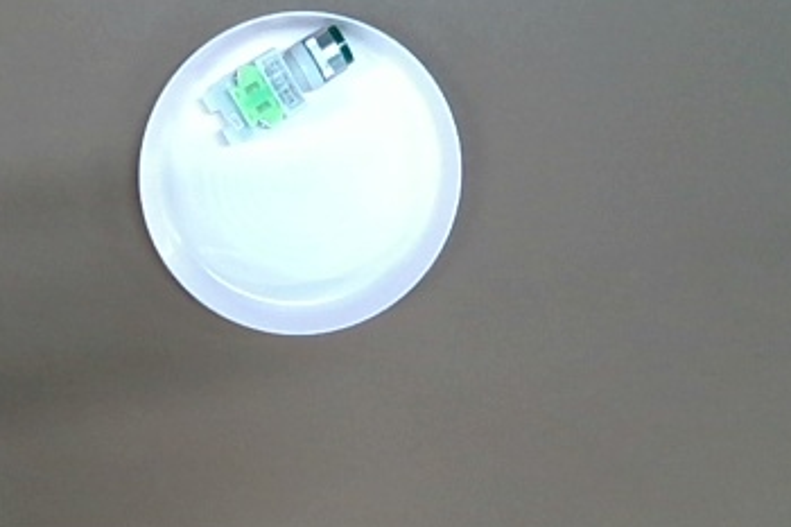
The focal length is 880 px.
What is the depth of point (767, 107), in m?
0.52
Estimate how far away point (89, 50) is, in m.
0.49
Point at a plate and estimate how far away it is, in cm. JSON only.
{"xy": [303, 227], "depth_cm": 52.2}
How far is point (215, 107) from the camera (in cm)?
48.7
